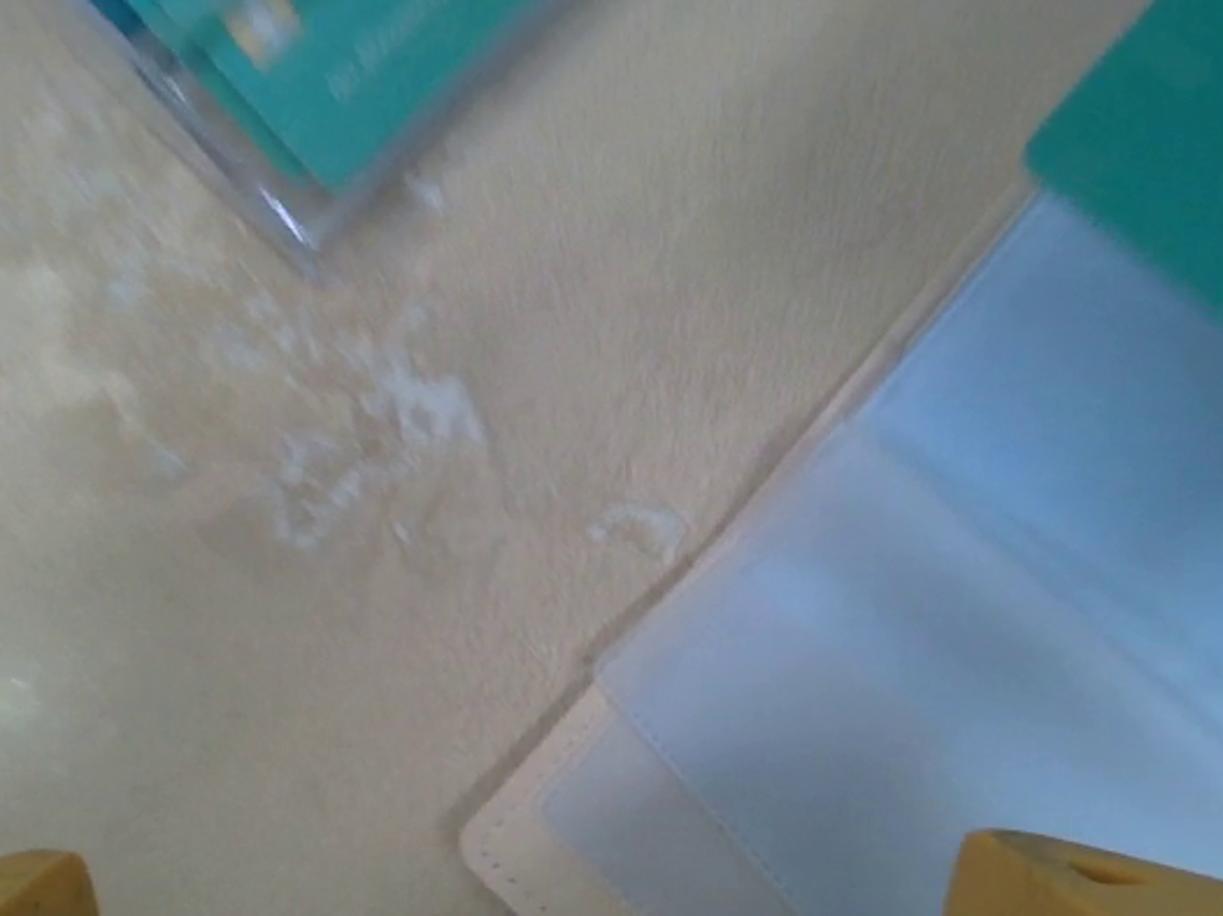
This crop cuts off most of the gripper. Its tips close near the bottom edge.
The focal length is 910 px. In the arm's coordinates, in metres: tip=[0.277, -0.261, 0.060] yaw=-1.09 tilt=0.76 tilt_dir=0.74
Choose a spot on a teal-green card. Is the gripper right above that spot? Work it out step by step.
Teal-green card: pixel (1170, 140)
Spot straight below the gripper: (579, 854)
Offset right in the picture ≈ 0.061 m
Offset up in the picture ≈ 0.060 m
Picture right, in the arm's axes = (cos(yaw), sin(yaw)) = (cos(-1.09), sin(-1.09)) = (0.462, -0.887)
Picture up, in the arm's axes = (-sin(yaw), cos(yaw)) = (0.887, 0.462)
Move = offset right × picture right + offset up × picture up = 0.061 × (0.462, -0.887) + 0.060 × (0.887, 0.462) = (0.081, -0.026) m
Target = tip + move = (0.277, -0.261) + (0.081, -0.026) = (0.358, -0.287) m
Length of the move = √(0.081² + (-0.026)²) = 0.085 m
Lined up (within 0.02 m)? 0.085 ≥ 0.02, so no
